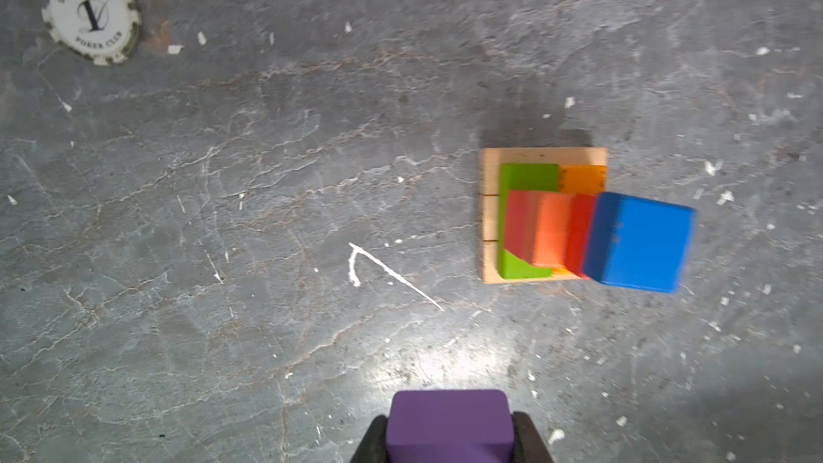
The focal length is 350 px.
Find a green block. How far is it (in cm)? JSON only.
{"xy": [533, 177], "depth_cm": 18.6}
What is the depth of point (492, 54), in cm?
20.0
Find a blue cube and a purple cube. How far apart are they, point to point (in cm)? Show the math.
Blue cube: at (640, 231), depth ≈ 11.7 cm
Purple cube: at (450, 431), depth ≈ 7.9 cm
Gap in the image plane ≈ 7.7 cm
Depth gap = 11.7 − 7.9 = 3.8 cm
Distance = √(gap in the image plane² + depth gap²) = √(7.7² + 3.8²) = 8.6 cm
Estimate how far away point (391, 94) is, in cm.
19.5
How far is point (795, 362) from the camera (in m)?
0.280
